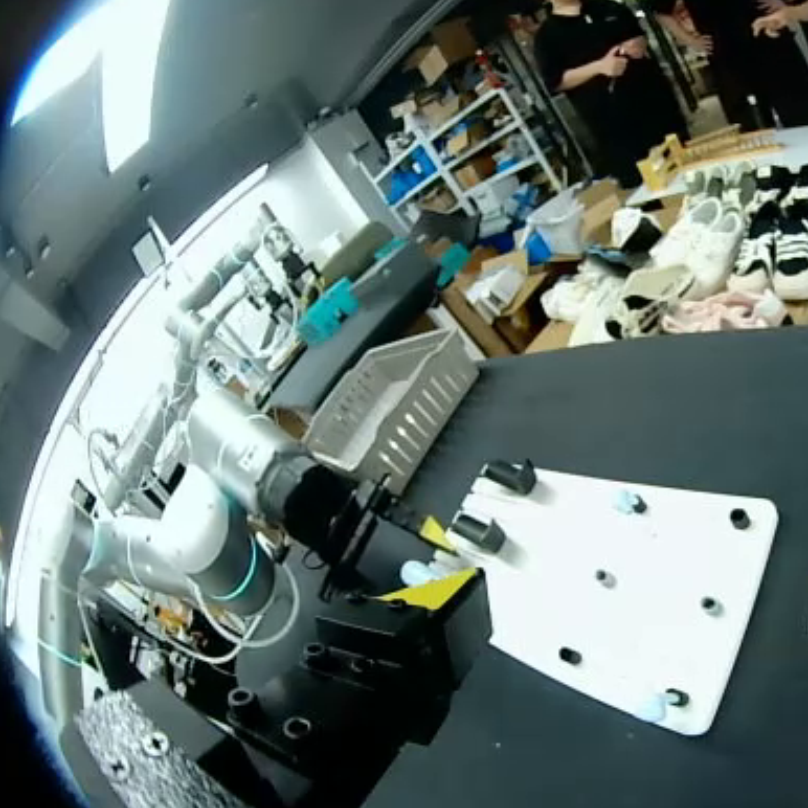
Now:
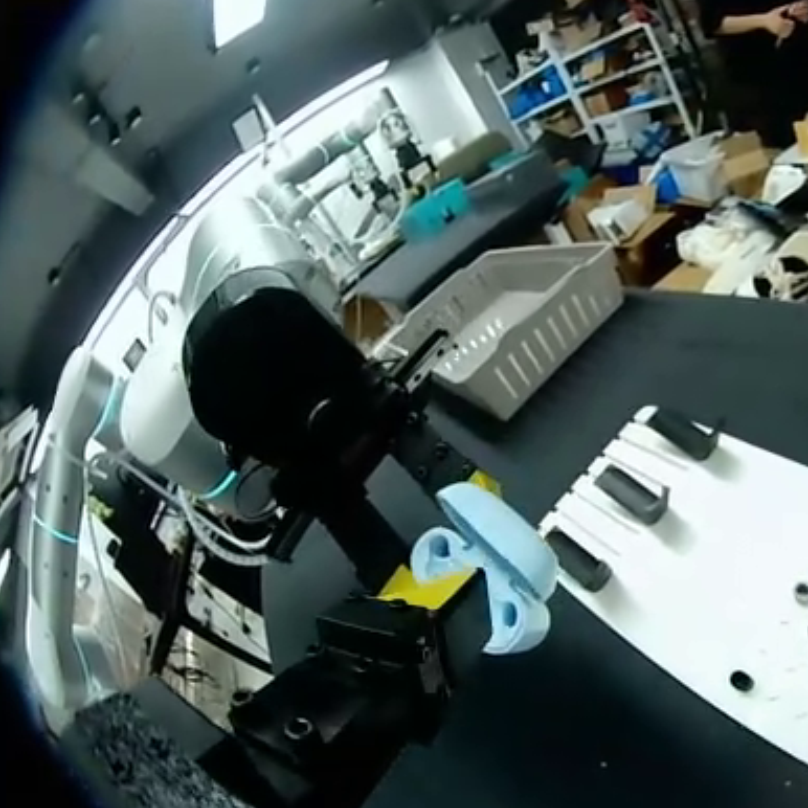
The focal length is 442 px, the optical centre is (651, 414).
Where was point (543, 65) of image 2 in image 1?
[411, 147]
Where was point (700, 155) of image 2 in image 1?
[562, 211]
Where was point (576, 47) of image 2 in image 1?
[439, 123]
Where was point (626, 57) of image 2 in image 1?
[487, 125]
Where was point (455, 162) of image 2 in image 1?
[340, 260]
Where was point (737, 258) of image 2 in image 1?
[594, 306]
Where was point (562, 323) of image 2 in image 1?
[427, 404]
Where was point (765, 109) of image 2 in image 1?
[612, 154]
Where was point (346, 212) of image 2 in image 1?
[248, 326]
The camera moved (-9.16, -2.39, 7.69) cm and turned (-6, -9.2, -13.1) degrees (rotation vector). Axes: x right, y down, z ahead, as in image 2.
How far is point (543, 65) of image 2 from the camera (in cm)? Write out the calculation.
Same point in image 1: (411, 147)
Lens distortion: too large to triangulate
Estimated depth ≈ 314.0 cm
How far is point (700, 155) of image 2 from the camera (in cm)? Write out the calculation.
Same point in image 1: (562, 211)
Lens distortion: too large to triangulate
Estimated depth ≈ 179.2 cm
